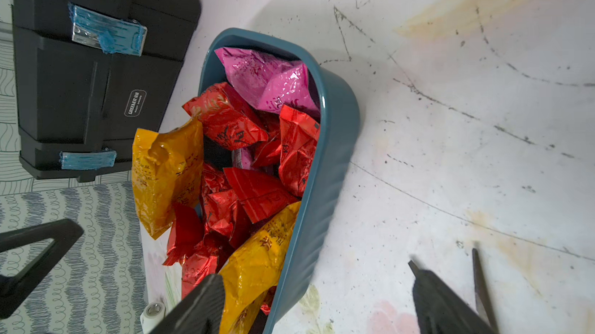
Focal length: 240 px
Lateral offset, tool tip to the red packet at (231, 123)? Reply in plain English. Answer: About 7.7 cm left, I think.
What about the yellow-orange packet at (251, 272), within 7 cm of the jaw tips? Answer: No.
From the hand camera, give the red packet at (231, 123)'s vertical offset from the gripper centerline. Reply in plain English. Answer: I'd say 1.0 cm up.
From the jaws, how far left or right is the red tea bag at (263, 194)? Reply in plain English. Answer: Roughly 4.5 cm left.
What's the remaining forward stroke to the red tea bag at (263, 194)? Reply in plain English. Answer: That'd be 9.9 cm.
how far forward must the claw go to be level with the red packet at (231, 123)
Reply in plain English. Answer: About 13.9 cm, forward only.
